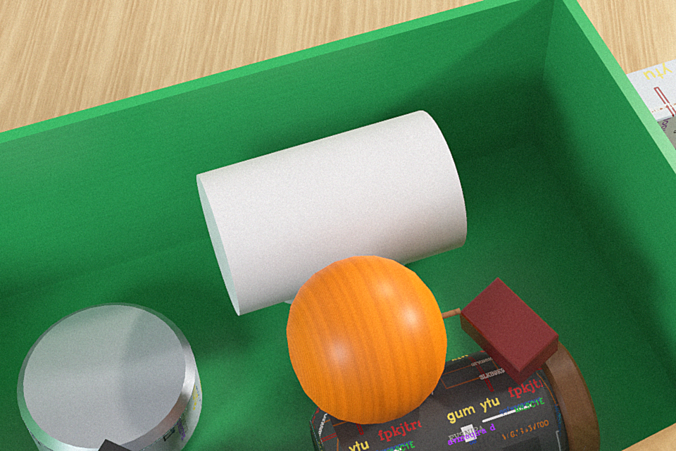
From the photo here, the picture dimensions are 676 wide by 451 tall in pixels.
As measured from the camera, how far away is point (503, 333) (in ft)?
1.699

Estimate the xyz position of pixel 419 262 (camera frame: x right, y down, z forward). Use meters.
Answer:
(0.043, 0.020, 0.653)

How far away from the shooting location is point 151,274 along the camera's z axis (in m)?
0.654

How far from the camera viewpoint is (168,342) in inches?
23.17

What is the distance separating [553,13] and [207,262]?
0.731ft

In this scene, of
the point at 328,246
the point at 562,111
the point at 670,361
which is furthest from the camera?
the point at 562,111

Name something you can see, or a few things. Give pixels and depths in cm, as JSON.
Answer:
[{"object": "can", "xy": [110, 382], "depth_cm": 57.7}]

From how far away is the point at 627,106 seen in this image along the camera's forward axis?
56.2cm

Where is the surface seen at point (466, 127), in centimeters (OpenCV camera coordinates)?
(7.0, -5.3, 66.7)

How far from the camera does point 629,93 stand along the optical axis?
563mm

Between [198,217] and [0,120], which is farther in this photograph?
[0,120]

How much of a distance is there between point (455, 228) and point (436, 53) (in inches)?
3.79

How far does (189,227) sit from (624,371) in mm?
238

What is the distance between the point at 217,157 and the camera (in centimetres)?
61.7

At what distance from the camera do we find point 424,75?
62.0 centimetres

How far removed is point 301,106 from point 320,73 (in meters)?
0.023

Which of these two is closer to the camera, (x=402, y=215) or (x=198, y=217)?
(x=402, y=215)

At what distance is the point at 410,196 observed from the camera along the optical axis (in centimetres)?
55.7
